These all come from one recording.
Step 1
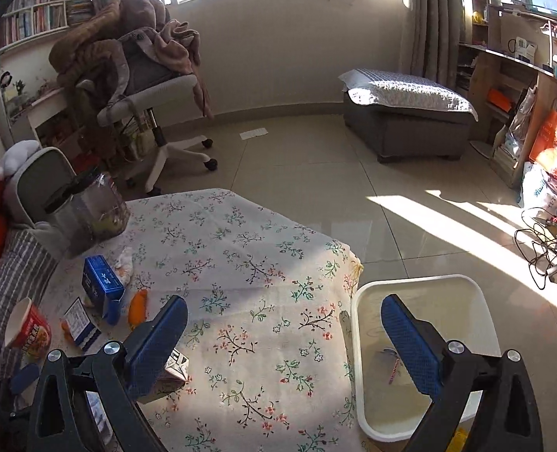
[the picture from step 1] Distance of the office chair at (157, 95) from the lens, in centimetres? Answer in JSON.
{"result_cm": 78.2}
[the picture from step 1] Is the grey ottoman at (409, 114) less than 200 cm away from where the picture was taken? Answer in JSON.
{"result": true}
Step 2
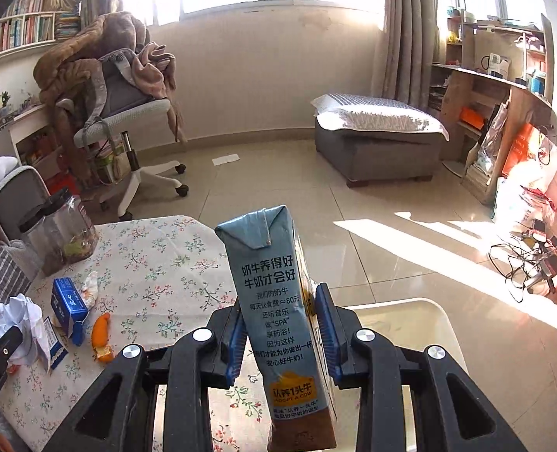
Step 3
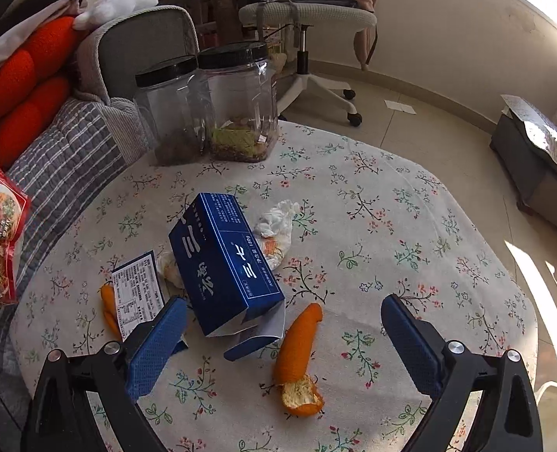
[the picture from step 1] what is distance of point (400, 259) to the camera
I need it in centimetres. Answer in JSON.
{"result_cm": 64.0}
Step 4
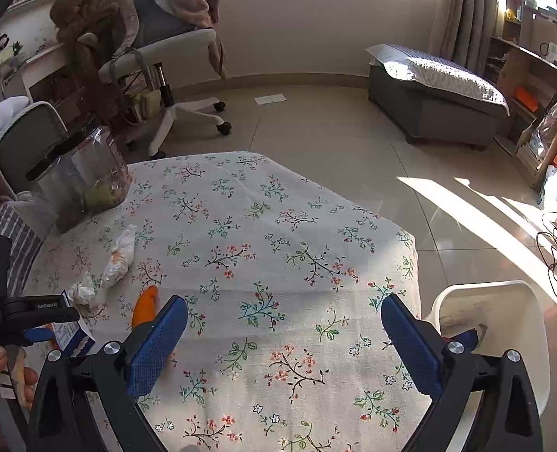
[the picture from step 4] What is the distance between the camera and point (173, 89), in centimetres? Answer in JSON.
{"result_cm": 148.8}
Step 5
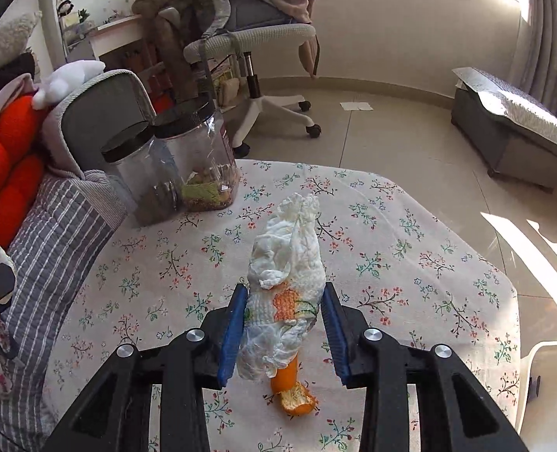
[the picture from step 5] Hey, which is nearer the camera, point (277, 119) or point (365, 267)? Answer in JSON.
{"result": "point (365, 267)"}
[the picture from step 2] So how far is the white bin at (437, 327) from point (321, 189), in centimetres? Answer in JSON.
{"result_cm": 88.3}
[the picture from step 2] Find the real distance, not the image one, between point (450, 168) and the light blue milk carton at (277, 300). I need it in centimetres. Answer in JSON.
{"result_cm": 171.4}
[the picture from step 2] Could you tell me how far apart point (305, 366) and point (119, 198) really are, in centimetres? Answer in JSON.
{"result_cm": 140.1}
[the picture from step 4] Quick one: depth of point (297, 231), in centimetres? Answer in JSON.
{"result_cm": 29.9}
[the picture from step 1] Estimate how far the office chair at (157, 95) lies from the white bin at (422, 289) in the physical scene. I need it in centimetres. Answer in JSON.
{"result_cm": 106.7}
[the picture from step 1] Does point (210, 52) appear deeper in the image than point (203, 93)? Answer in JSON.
{"result": true}
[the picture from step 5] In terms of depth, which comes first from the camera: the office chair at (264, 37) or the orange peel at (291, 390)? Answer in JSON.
{"result": "orange peel"}
